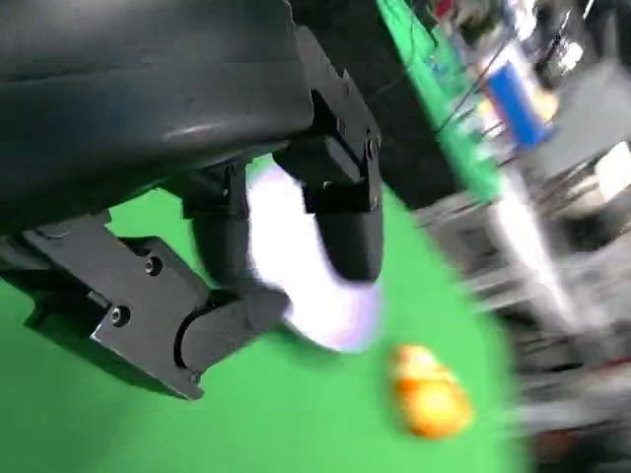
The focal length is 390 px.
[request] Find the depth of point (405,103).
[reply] Roughly 963 mm.
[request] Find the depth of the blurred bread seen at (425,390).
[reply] Roughly 396 mm.
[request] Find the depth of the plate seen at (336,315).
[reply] Roughly 380 mm.
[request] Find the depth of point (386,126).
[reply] Roughly 1007 mm.
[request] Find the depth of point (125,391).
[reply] Roughly 215 mm.
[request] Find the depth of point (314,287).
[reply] Roughly 376 mm.
